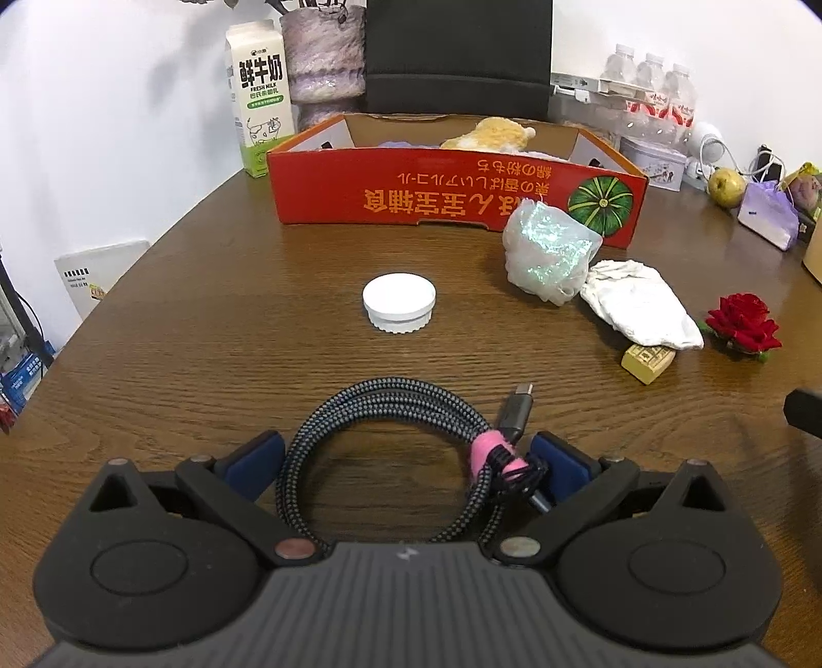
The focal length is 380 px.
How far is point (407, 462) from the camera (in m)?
0.152
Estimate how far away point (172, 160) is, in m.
0.594
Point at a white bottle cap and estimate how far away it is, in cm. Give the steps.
Position in the image: (398, 302)
Opposite edges: (363, 303), (434, 303)
Apparent span = 434 - 363 = 71 px
Real span ≈ 3.8 cm
Depth = focal length · real span / apparent span = 380 · 3.8 / 71 = 20.3 cm
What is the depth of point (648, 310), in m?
0.196
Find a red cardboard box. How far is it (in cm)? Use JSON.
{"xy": [329, 172], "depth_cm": 28.9}
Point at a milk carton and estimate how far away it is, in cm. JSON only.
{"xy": [255, 52], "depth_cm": 35.6}
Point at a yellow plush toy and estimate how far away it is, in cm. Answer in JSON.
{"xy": [494, 135], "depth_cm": 33.9}
